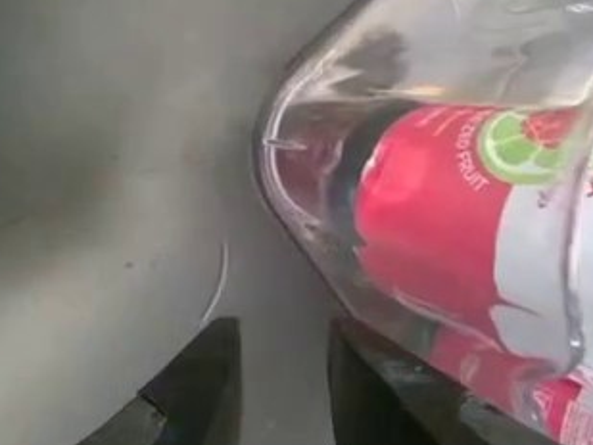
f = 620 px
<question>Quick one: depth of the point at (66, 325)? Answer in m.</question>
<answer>In camera coordinates, the point at (66, 325) has a depth of 0.155 meters.</answer>
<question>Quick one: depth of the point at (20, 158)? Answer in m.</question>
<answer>In camera coordinates, the point at (20, 158) has a depth of 0.141 meters.</answer>
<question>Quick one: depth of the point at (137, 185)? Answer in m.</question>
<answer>In camera coordinates, the point at (137, 185) has a depth of 0.157 meters.</answer>
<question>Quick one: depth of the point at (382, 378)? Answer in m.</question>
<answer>In camera coordinates, the point at (382, 378) has a depth of 0.081 meters.</answer>
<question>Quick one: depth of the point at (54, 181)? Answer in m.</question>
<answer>In camera coordinates, the point at (54, 181) has a depth of 0.146 meters.</answer>
